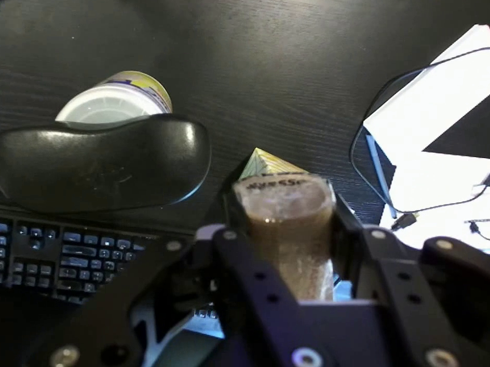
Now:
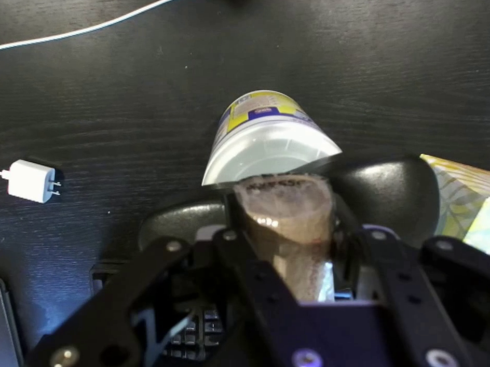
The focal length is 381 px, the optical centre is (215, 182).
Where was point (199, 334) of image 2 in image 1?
[54, 277]
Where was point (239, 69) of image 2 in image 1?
[119, 50]
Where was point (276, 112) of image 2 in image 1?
[128, 83]
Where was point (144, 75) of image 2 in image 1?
[32, 36]
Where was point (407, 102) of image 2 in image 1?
[249, 105]
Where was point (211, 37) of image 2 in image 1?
[97, 17]
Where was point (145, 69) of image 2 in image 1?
[34, 31]
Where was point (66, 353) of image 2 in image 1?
on the gripper
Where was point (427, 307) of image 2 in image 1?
on the gripper
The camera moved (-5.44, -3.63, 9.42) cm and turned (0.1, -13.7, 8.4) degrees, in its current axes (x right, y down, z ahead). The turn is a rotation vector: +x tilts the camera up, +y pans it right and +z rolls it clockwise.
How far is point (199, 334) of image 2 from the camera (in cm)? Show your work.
Match in image 1: (54, 277)
Lens distortion: small
Corrected for the turn = (54, 277) rotated by (-0.1, 13.7, -8.4) degrees = (167, 286)
Shift in y = 286 − 334 = -48 px
Pixels from centre = 286 − 182 = 104 px
Depth = (focal length × move down − pixels from centre × move ahead) / shift = (381 × (-3.63) − 104 × 9.42) / (-48) = (-1383.03 − 979.68) / (-48) = -2362.71 / (-48) = 49.2 cm
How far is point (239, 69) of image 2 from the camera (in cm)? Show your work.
Match in image 1: (119, 50)
Lens distortion: small
Corrected for the turn = (119, 50) rotated by (-0.1, 13.7, -8.4) degrees = (194, 64)
Shift in x = 194 − 239 = -45 px
Pixels from centre = 194 − 215 = -21 px
Depth = (focal length × move right − pixels from centre × move ahead) / shift = (381 × (-5.44) − (-21) × 9.42) / (-45) = (-2072.64 − (-197.82)) / (-45) = -1874.82 / (-45) = 41.7 cm
